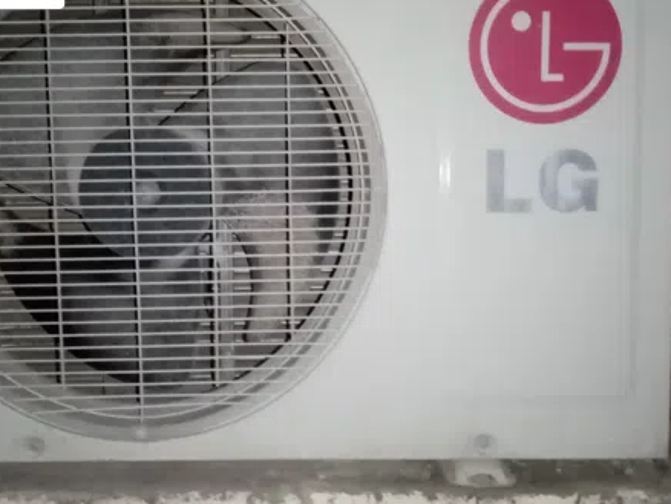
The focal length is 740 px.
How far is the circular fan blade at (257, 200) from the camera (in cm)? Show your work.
Opposite edges: (221, 77), (312, 311)
Physical size ≈ 23.8 cm
Apparent size = √((312 - 221)² + (311 - 77)²) = 251 px
Depth = focal length · physical size / apparent size = 740 · 23.8 / 251 = 70.2 cm
